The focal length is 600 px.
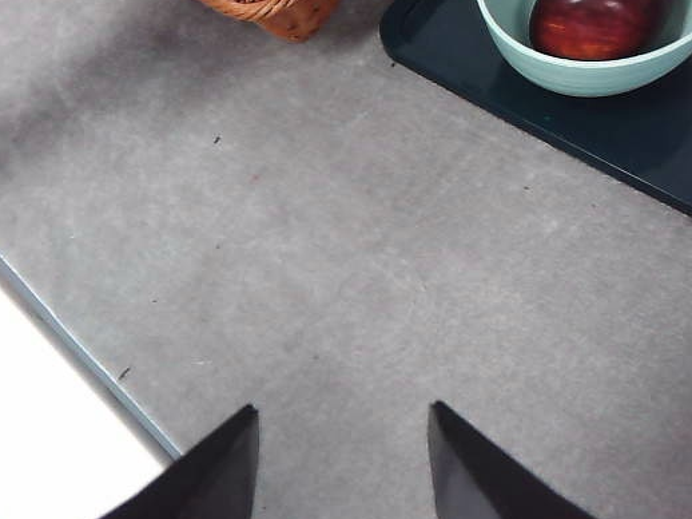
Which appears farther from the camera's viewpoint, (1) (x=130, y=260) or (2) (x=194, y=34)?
(2) (x=194, y=34)

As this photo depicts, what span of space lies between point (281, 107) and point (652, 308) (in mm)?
245

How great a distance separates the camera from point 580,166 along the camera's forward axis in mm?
320

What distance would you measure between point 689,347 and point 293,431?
0.630 feet

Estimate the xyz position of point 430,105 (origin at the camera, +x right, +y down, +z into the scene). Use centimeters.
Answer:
(5.0, -9.1, 35.9)

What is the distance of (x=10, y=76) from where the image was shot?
18.74 inches

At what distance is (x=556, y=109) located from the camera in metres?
0.333

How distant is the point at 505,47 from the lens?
0.958ft

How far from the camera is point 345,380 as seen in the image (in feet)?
1.017

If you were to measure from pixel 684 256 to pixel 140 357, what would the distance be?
0.292 m

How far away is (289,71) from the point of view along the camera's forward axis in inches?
15.70

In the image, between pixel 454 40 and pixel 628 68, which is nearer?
pixel 628 68

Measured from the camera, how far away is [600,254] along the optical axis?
0.299 metres

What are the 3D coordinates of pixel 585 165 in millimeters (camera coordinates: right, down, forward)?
(125, -49, 319)

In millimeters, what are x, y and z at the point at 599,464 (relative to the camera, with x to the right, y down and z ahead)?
(112, 91, 265)

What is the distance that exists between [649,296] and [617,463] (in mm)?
79

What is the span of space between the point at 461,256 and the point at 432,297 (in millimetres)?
27

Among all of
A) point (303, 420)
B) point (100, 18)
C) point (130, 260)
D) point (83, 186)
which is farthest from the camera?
point (100, 18)

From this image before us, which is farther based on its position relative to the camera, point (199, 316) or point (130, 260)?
point (130, 260)

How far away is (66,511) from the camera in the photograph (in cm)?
32.5

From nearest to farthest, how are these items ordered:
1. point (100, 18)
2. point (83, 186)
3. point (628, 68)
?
point (628, 68), point (83, 186), point (100, 18)

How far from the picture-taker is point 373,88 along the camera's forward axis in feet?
1.229

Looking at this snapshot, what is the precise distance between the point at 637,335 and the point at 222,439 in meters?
0.237
